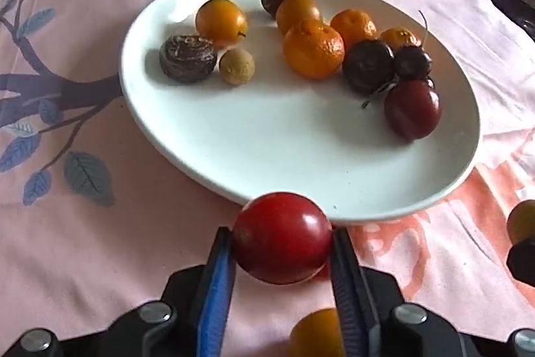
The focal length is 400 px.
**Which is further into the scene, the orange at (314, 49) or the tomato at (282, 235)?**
the orange

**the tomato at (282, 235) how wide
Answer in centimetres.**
2.9 cm

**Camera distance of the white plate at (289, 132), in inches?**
10.1 in

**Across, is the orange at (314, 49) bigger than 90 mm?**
no

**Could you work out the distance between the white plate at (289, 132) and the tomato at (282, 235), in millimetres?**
152 mm

